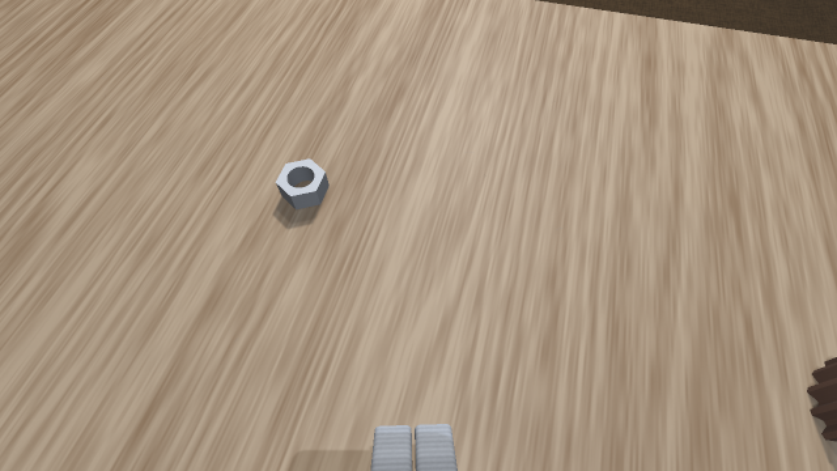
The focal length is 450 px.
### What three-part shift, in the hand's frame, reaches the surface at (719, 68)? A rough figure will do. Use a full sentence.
The gripper-frame move from the fingertips to the surface at (719, 68) is 9 inches right, 5 inches up and 10 inches forward.

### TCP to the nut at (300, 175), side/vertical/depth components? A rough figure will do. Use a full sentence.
I can touch the nut at (300, 175) with my fingertips by moving 3 inches left, 2 inches up and 7 inches forward.

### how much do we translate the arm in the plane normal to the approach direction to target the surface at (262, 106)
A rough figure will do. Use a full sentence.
In the plane normal to the approach direction, the tool must move to align with the surface at (262, 106) by 4 inches left and 4 inches up.

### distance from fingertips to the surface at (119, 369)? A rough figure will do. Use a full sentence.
The surface at (119, 369) is located 7 inches from the end effector's fingertips.

